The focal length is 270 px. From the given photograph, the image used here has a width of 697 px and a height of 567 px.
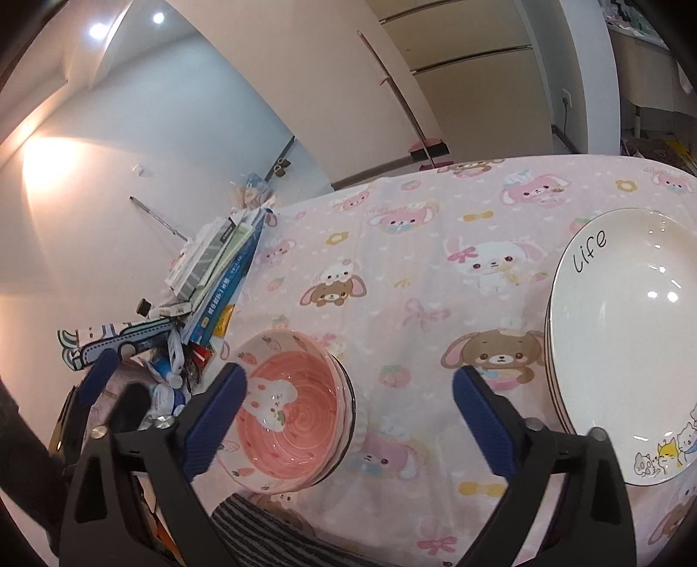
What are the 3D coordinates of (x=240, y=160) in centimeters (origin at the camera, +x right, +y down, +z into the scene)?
(-120.4, -147.2, 258.6)

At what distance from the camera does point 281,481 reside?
0.484 feet

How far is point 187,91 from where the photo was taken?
189.8 centimetres

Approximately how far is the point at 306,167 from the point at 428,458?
9.357 feet

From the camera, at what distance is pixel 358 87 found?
1180 mm

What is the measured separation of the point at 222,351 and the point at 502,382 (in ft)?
1.241

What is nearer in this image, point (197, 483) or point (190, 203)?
point (197, 483)

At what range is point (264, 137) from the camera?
2912 mm

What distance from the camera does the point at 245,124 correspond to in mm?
2630

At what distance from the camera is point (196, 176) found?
83.40 inches

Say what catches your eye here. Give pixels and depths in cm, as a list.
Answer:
- tablecloth (418,279): 26.4 cm
- pink bowl (290,415): 20.9 cm

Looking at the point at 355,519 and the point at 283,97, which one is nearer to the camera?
the point at 355,519

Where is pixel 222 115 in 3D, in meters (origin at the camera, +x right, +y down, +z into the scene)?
(-1.430, -2.011, 2.334)

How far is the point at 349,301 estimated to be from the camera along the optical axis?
29.7 cm

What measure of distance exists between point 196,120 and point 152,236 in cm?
137.0

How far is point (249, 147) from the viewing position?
2.707m

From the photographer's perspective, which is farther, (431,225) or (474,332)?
(431,225)

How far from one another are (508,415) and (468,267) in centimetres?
19.7
